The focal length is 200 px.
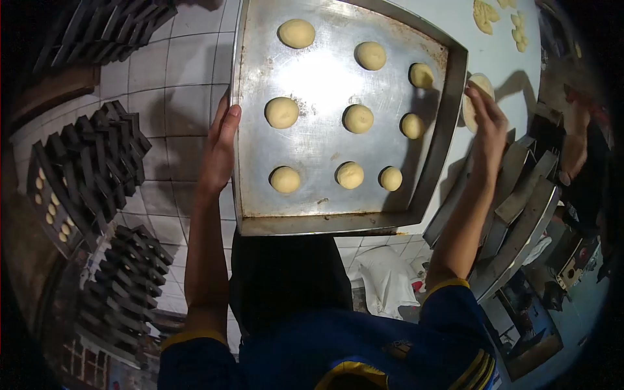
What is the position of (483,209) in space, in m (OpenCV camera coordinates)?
(0.309, 0.021, 0.264)

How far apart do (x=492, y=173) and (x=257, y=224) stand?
0.455 metres

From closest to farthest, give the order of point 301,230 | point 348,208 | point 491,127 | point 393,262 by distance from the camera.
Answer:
point 491,127
point 301,230
point 348,208
point 393,262

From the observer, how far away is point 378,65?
282mm

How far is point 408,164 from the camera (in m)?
0.449

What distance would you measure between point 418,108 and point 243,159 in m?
0.381

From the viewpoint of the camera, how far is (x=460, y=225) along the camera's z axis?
0.295m

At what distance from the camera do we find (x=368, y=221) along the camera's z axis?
457mm

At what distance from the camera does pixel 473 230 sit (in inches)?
11.06

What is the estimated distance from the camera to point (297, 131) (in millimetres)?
344

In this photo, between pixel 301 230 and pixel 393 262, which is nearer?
pixel 301 230

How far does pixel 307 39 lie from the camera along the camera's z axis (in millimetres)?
241

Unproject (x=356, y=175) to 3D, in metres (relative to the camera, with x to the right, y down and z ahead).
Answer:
(0.087, -0.044, 0.390)

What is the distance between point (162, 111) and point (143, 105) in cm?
14.6

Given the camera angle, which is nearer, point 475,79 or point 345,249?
point 475,79

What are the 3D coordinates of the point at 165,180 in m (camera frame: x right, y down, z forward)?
(-0.917, -0.109, 1.031)

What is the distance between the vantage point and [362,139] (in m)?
0.384

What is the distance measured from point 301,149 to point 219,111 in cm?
16.4

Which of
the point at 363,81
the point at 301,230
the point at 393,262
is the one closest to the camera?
the point at 363,81

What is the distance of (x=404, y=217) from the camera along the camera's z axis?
490 millimetres

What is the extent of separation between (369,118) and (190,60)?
99.3 cm

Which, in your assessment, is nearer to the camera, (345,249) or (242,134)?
(242,134)

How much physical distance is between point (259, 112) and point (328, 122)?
12.7 centimetres
